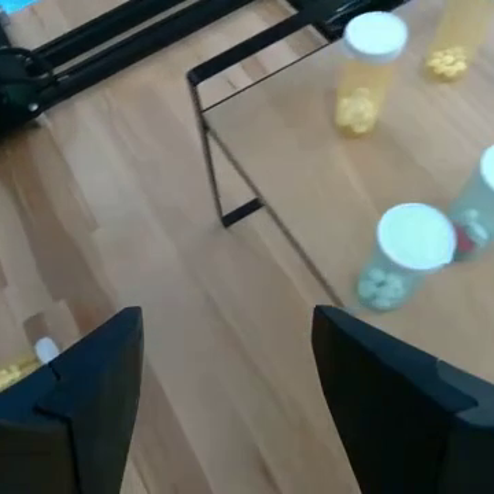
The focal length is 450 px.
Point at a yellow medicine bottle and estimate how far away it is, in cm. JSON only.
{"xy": [373, 39], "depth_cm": 19.7}
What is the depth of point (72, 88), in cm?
49.2
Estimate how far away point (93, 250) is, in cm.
41.3
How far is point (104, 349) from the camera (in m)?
0.080
